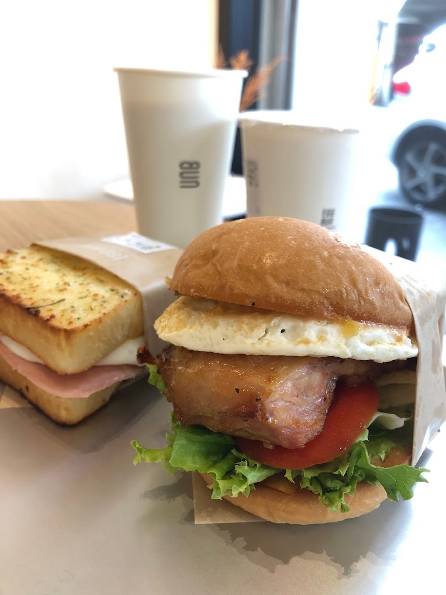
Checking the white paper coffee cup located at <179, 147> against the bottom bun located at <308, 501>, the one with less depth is the bottom bun.
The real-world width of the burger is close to 11.6 cm.
